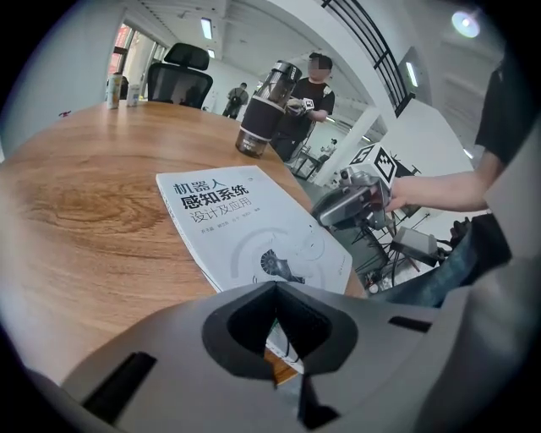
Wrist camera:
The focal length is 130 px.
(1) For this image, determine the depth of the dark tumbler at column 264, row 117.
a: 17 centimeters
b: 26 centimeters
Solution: b
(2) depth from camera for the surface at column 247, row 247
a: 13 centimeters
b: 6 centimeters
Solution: a
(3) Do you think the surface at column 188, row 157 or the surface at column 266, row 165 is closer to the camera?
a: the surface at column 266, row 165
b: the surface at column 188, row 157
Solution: b
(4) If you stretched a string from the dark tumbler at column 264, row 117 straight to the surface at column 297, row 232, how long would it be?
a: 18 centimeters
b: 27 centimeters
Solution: b
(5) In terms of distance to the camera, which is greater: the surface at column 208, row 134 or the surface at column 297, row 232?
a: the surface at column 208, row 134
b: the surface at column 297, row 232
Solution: a
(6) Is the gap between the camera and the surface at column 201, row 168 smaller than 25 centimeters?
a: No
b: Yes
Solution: b
